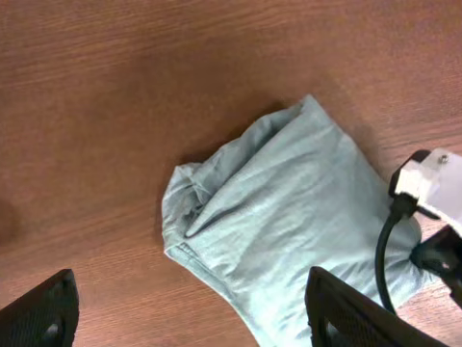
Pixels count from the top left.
- are the fingers sitting to the left of the cloth located at <275, 210>?
[A] Yes
[B] No
- [A] Yes
- Does forward motion of 10 cm put the gripper's fingertips on the near side of the point level with the cloth located at <275, 210>?
[A] No
[B] Yes
- [B] Yes
